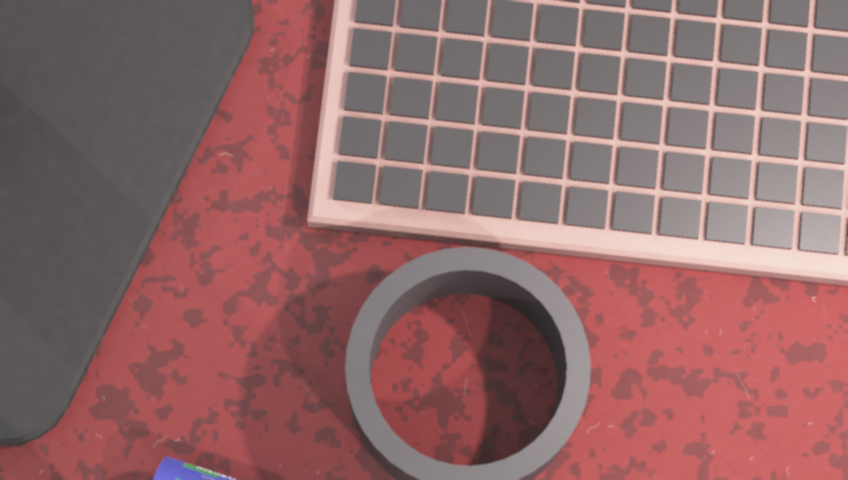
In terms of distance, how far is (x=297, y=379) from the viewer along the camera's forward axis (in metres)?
0.857

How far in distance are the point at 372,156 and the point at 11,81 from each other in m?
0.153

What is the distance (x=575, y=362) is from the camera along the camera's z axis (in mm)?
811

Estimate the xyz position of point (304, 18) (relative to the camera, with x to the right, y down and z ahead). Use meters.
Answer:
(-0.050, -0.093, 0.890)

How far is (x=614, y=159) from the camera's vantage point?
0.864 m

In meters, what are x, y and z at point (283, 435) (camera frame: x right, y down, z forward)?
(-0.057, 0.079, 0.852)

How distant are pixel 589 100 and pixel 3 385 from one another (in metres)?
0.264

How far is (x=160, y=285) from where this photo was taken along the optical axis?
86.5 cm

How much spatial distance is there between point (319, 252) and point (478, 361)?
79 mm

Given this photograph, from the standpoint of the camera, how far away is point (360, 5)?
2.868 feet

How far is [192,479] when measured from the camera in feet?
2.684

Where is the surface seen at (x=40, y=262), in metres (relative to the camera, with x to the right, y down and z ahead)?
(-0.155, 0.009, 0.856)

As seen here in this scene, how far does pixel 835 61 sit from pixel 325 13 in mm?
213

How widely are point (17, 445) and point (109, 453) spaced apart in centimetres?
3.7

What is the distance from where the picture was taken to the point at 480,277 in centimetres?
83.1

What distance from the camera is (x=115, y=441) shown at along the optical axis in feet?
2.791

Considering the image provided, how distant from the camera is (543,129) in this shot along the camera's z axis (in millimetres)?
864

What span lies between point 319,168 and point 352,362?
0.093m
